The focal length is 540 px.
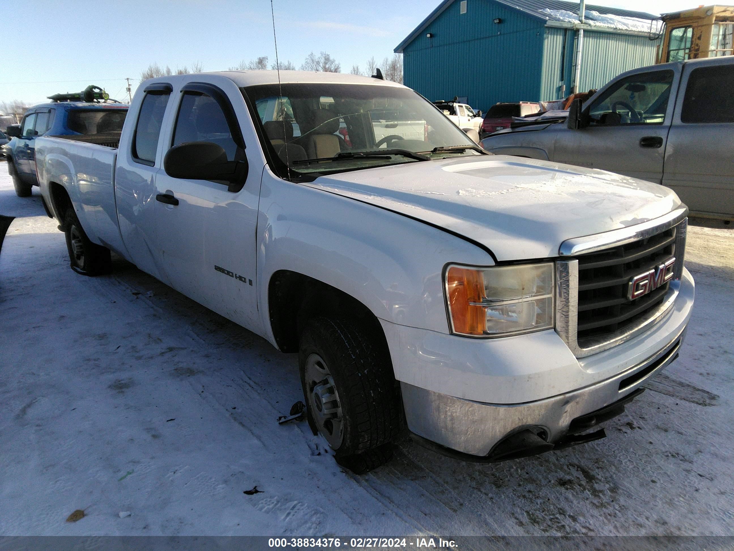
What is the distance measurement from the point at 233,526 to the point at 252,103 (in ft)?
7.00

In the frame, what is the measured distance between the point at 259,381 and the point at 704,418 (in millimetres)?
2508

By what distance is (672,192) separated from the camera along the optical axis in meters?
2.72

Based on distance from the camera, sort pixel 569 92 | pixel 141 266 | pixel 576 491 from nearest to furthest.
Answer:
pixel 576 491
pixel 141 266
pixel 569 92

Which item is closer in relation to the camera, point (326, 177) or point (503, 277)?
point (503, 277)

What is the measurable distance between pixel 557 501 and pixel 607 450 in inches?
19.6

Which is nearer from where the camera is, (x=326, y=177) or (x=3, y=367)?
(x=326, y=177)

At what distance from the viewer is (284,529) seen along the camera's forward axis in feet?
7.06

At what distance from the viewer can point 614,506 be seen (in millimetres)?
2242

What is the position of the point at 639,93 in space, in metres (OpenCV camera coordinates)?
(2.89, -1.93, 5.70)

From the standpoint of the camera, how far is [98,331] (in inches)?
166

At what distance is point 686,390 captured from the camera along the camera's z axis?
122 inches

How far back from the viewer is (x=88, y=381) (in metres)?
3.40

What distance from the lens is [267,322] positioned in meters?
2.81

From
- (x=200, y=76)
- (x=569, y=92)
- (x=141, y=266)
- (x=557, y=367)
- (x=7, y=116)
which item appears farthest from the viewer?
(x=7, y=116)

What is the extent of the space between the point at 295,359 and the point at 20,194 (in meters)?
10.9

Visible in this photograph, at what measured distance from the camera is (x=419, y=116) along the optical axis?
3.62 m

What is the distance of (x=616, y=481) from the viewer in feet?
7.86

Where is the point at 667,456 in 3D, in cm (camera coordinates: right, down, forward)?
(143, 86, 255)

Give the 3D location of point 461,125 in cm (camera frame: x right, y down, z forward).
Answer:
(319, -508, 1819)

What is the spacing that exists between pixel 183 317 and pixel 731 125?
513 cm

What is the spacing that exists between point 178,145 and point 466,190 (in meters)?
1.62

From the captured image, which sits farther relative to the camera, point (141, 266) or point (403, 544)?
point (141, 266)
